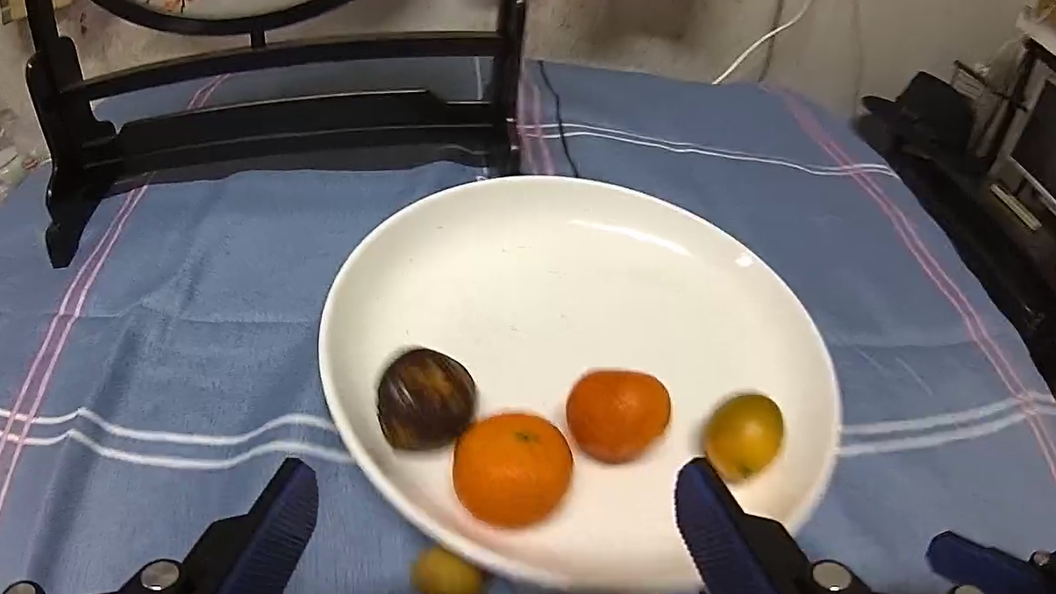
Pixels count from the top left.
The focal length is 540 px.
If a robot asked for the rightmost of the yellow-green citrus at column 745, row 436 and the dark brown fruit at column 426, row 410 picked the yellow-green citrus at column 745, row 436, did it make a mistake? no
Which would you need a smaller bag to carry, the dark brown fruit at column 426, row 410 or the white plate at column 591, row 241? the dark brown fruit
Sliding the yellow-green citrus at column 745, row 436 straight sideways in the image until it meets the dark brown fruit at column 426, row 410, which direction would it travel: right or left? left
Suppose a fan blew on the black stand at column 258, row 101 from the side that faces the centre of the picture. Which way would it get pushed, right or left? left
